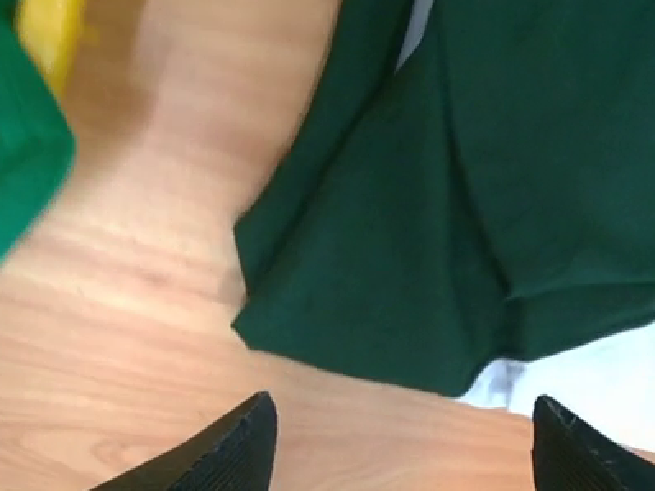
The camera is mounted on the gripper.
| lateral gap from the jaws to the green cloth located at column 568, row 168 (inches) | 2.5 to the right |
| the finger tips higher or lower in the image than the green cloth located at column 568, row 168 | lower |
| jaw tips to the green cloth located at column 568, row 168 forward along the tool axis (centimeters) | 12.7 |
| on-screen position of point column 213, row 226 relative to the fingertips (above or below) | above |
